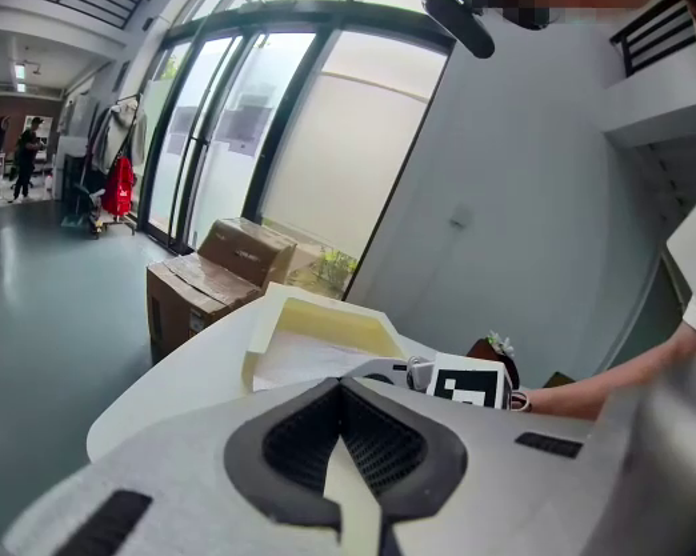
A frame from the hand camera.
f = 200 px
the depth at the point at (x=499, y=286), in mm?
Roughly 995 mm.
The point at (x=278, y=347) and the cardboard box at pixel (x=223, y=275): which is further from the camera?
The cardboard box at pixel (x=223, y=275) is further away.
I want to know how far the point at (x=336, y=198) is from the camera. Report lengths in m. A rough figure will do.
I'd say 1.29 m.
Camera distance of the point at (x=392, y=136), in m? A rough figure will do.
Looks like 1.15 m.
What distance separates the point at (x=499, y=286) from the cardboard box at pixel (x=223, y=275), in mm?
Best guess: 1505 mm.
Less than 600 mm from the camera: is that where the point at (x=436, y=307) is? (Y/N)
N.
